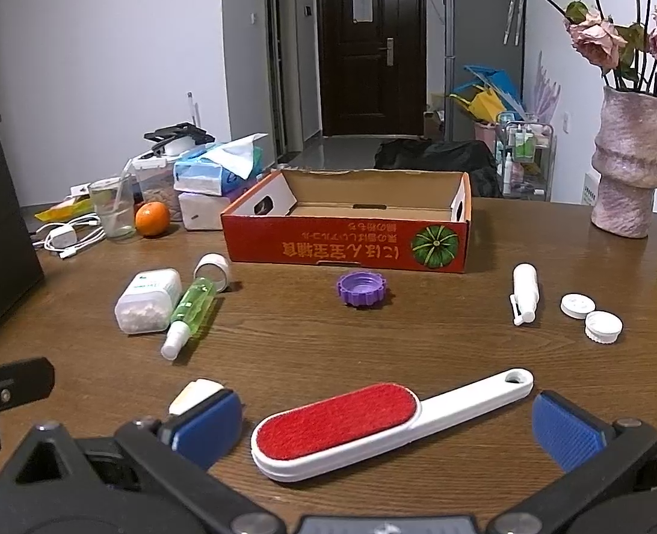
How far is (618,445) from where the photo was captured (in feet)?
0.22

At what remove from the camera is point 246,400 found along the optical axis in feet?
1.28

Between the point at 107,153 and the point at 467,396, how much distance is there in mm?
3627

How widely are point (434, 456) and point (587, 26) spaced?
1.711ft

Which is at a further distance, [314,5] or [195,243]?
[314,5]

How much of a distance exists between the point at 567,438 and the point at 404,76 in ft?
16.65

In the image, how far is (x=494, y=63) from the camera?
2828 millimetres

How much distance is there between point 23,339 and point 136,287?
20.4cm

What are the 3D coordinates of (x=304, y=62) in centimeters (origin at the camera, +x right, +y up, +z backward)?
(-30.4, 216.9, -443.0)

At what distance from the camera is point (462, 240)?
53.7cm

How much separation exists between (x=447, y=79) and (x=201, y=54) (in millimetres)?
1763

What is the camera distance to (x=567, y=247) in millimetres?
607

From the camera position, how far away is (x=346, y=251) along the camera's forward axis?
58.8 centimetres

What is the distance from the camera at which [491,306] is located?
0.49 metres

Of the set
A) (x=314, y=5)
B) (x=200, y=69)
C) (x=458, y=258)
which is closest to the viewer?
(x=458, y=258)

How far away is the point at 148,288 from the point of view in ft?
1.64

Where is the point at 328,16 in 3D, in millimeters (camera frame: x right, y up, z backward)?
(-85, 2813, -4483)

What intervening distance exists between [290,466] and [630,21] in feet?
4.86

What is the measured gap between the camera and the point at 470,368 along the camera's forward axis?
0.40 meters

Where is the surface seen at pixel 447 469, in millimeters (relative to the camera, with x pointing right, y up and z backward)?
(86, -152, -302)

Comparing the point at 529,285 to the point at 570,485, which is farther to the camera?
the point at 529,285

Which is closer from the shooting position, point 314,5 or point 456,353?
point 456,353

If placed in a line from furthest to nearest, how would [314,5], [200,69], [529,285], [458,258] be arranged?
[314,5]
[200,69]
[458,258]
[529,285]
